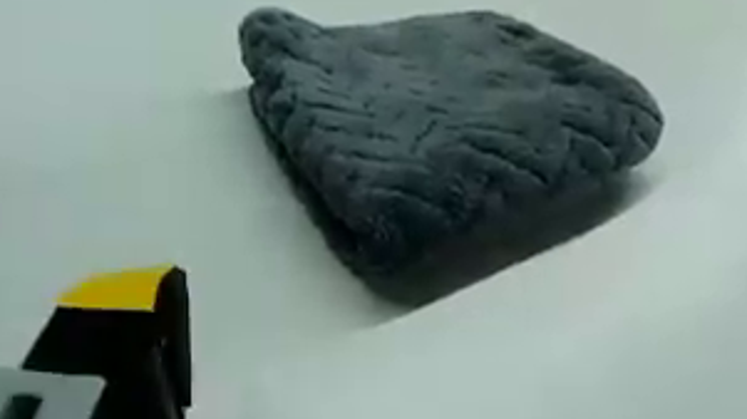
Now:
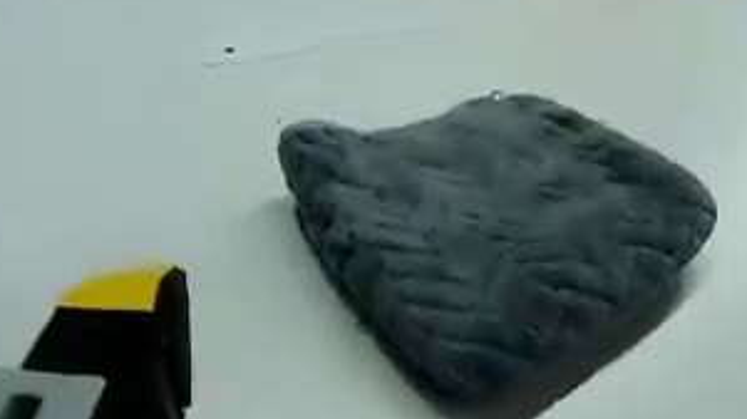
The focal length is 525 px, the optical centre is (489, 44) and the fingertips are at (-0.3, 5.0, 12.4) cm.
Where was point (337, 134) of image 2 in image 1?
[295, 20]
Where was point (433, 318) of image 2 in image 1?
[358, 167]
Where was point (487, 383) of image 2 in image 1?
[405, 232]
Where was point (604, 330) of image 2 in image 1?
[536, 206]
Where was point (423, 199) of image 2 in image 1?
[368, 77]
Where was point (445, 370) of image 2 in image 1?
[362, 217]
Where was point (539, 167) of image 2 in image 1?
[488, 63]
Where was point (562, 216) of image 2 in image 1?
[504, 100]
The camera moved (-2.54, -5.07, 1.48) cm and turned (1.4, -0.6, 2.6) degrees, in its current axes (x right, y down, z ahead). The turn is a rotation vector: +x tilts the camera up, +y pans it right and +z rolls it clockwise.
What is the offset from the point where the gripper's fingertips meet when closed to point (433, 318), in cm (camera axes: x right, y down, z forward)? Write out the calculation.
In image 1: (358, 167)
Lens distortion: too large to triangulate
Depth ≈ 18.2 cm
Right of the camera ≈ -2.2 cm
Down from the camera ≈ 10.6 cm
From the fingertips = (right, down, depth) − fingertips = (-2.2, 10.6, 18.2) − (-0.3, 5.0, 12.4) = (-1.9, 5.6, 5.8) cm
Between the fingers? no
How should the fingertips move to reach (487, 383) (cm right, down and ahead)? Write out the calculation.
In image 1: (405, 232)
Lens distortion: too large to triangulate
Depth ≈ 16.8 cm
Right of the camera ≈ -0.1 cm
Down from the camera ≈ 12.8 cm
From the fingertips = (right, down, depth) − fingertips = (-0.1, 12.8, 16.8) − (-0.3, 5.0, 12.4) = (0.2, 7.8, 4.4) cm
Between the fingers? no
